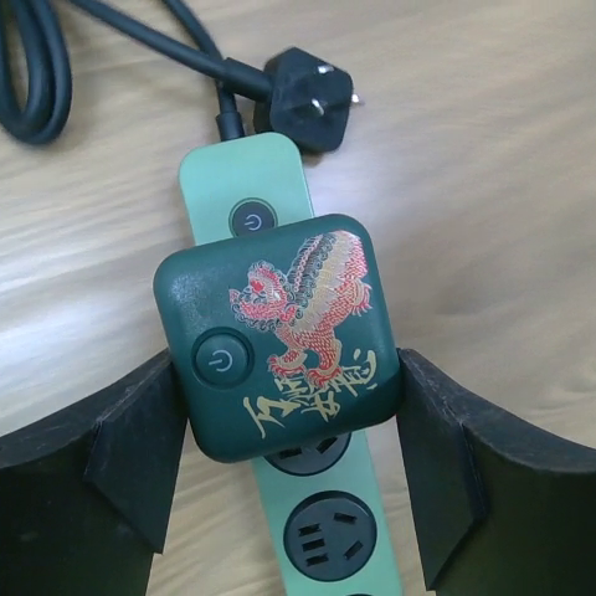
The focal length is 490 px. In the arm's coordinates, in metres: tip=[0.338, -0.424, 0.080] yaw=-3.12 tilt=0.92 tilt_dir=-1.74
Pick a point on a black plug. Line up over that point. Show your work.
Black plug: pixel (304, 98)
Spot straight below the gripper: (293, 357)
Error right in the image ≈ 0.011 m
Error up in the image ≈ 0.094 m
Image right, in the arm's axes = (cos(yaw), sin(yaw)) = (cos(-3.12), sin(-3.12)) = (-1.000, -0.022)
Image up, in the arm's axes = (-sin(yaw), cos(yaw)) = (0.022, -1.000)
Move = error right · image right + error up · image up = 0.011 · (-1.000, -0.022) + 0.094 · (0.022, -1.000) = (-0.009, -0.094) m
Target = tip + move = (0.338, -0.424) + (-0.009, -0.094) = (0.329, -0.518) m
Length of the move = √((-0.009)² + (-0.094)²) = 0.094 m
Already lined up (within 0.02 m)? 0.094 ≥ 0.02, so no
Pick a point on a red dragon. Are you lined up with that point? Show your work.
Red dragon: pixel (302, 304)
Spot straight below the gripper: (293, 357)
Error right in the image ≈ -0.004 m
Error up in the image ≈ 0.016 m
Image right, in the arm's axes = (cos(yaw), sin(yaw)) = (cos(-3.12), sin(-3.12)) = (-1.000, -0.022)
Image up, in the arm's axes = (-sin(yaw), cos(yaw)) = (0.022, -1.000)
Move = error right · image right + error up · image up = -0.004 · (-1.000, -0.022) + 0.016 · (0.022, -1.000) = (0.004, -0.016) m
Target = tip + move = (0.338, -0.424) + (0.004, -0.016) = (0.342, -0.440) m
Length of the move = √(0.004² + (-0.016)²) = 0.016 m
Lined up (within 0.02 m)? 0.016 < 0.02, so yes
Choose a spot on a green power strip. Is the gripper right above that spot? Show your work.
Green power strip: pixel (243, 185)
Spot straight below the gripper: (293, 357)
Error right in the image ≈ -0.012 m
Error up in the image ≈ 0.059 m
Image right, in the arm's axes = (cos(yaw), sin(yaw)) = (cos(-3.12), sin(-3.12)) = (-1.000, -0.022)
Image up, in the arm's axes = (-sin(yaw), cos(yaw)) = (0.022, -1.000)
Move = error right · image right + error up · image up = -0.012 · (-1.000, -0.022) + 0.059 · (0.022, -1.000) = (0.013, -0.059) m
Target = tip + move = (0.338, -0.424) + (0.013, -0.059) = (0.351, -0.483) m
Length of the move = √(0.013² + (-0.059)²) = 0.060 m
Lined up (within 0.02 m)? 0.060 ≥ 0.02, so no
